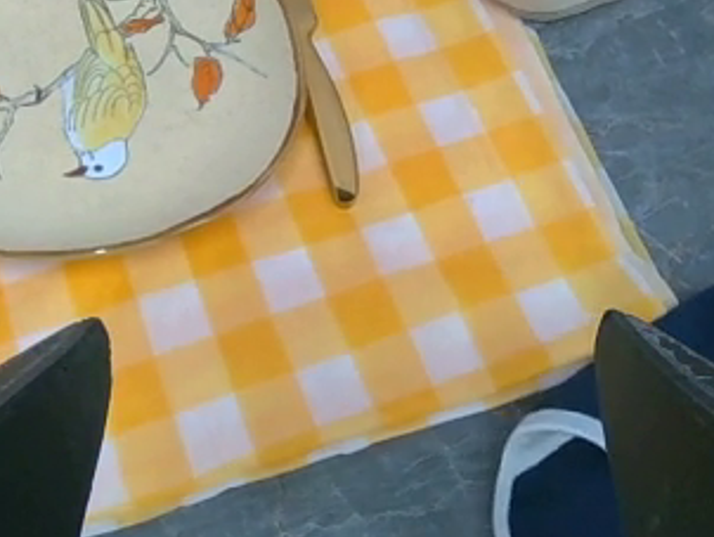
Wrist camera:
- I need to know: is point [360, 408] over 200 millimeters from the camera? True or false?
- true
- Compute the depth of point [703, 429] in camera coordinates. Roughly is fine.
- around 103 millimeters
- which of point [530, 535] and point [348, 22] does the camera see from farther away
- point [348, 22]
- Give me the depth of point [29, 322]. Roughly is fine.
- around 375 millimeters
